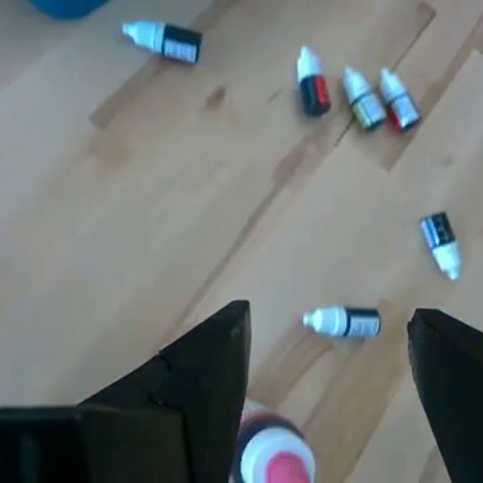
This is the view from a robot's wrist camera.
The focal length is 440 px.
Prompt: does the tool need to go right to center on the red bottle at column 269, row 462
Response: No.

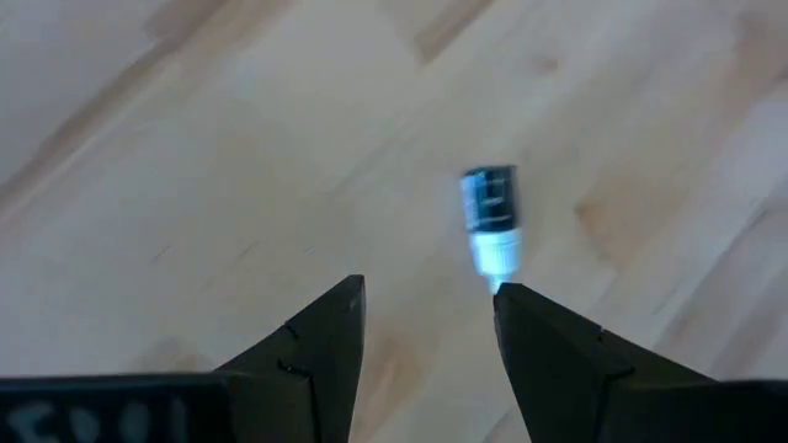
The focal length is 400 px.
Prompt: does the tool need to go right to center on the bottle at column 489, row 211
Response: Yes.

